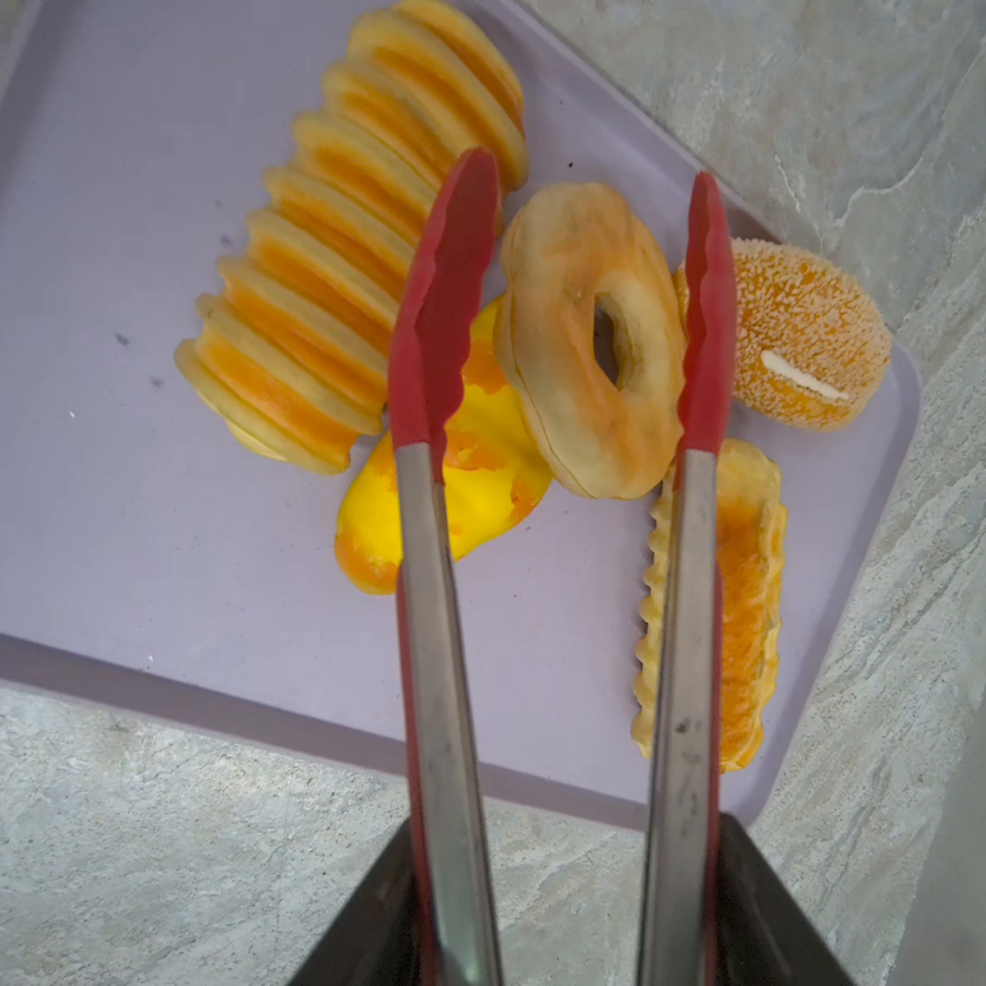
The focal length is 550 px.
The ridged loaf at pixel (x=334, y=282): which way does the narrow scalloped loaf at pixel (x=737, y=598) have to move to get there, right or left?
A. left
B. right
A. left
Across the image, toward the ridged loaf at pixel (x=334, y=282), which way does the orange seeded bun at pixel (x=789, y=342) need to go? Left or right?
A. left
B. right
A. left
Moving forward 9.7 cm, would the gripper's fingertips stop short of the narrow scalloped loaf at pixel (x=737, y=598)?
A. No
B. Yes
B. Yes
